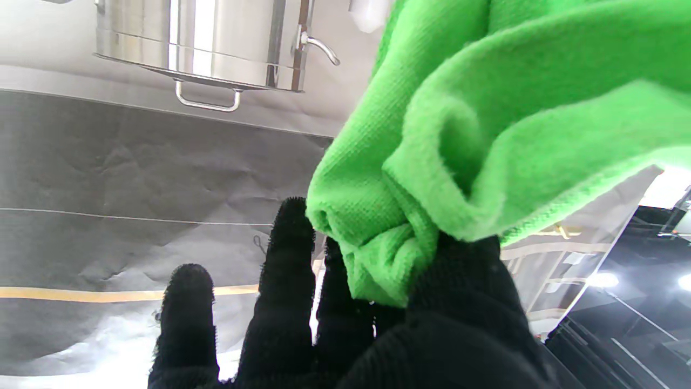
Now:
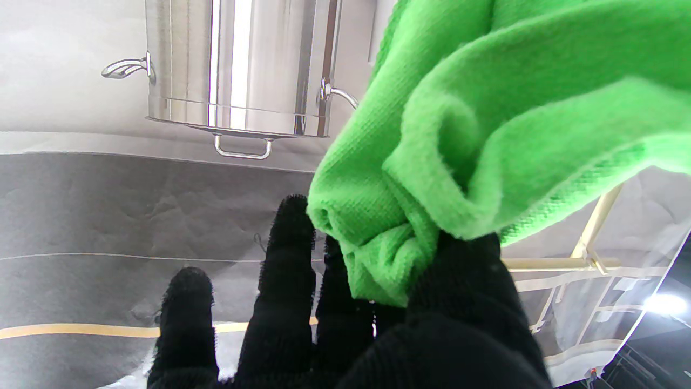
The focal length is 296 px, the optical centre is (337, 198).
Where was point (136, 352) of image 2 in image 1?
[88, 318]
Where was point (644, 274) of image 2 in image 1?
[591, 250]
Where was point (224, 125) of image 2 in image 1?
[187, 69]
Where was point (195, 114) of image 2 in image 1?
[152, 55]
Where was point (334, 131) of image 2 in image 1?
[310, 87]
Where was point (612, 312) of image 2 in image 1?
[560, 284]
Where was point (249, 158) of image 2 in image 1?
[215, 109]
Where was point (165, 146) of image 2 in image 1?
[117, 90]
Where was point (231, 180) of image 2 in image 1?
[194, 134]
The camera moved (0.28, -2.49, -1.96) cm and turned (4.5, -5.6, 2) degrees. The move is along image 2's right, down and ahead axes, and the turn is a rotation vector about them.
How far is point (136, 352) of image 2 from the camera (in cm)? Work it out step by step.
Same point in image 1: (88, 318)
Lens distortion: small
With the camera's turn undone = (88, 318) rotated by (-4.5, 5.6, -2) degrees = (131, 344)
Shift in y = 344 - 352 = -8 px, too small to triangulate
Depth by eye ≈ 53.1 cm
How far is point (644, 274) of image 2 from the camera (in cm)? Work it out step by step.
Same point in image 1: (591, 250)
Lens distortion: too large to triangulate
Depth by eye ≈ 97.9 cm
